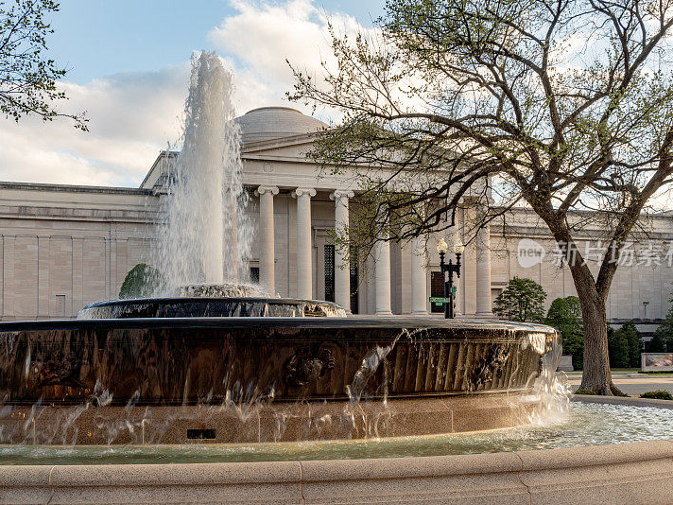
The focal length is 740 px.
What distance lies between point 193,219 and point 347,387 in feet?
49.9

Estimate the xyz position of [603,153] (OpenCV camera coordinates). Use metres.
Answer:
(6.93, -2.56, 19.00)

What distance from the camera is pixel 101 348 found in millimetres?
7368

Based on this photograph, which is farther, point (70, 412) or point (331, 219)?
point (331, 219)

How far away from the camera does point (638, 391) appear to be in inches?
1098

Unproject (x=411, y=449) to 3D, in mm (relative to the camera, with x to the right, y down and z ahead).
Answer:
(734, 1925, 7176)

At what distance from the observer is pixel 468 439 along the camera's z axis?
26.0ft

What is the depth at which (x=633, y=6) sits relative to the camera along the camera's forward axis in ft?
66.9

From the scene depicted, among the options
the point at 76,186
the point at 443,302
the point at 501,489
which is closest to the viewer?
the point at 501,489

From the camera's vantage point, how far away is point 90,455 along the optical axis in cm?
702

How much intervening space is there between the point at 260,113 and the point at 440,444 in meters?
64.0

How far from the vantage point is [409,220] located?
2312 centimetres

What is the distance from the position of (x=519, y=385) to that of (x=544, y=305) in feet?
212

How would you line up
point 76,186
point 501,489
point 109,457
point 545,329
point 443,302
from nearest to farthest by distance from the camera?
1. point 501,489
2. point 109,457
3. point 545,329
4. point 443,302
5. point 76,186

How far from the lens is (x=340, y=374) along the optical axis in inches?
299

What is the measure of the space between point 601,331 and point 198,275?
12202mm

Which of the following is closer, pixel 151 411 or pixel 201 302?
pixel 151 411

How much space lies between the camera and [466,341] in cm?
820

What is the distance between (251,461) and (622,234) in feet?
57.3

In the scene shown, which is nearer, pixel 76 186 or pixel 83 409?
pixel 83 409

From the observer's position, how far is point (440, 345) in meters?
8.02

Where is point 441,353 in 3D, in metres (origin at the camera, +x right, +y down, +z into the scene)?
(1.16, 1.10, 8.05)

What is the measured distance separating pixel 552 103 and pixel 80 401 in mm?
16693
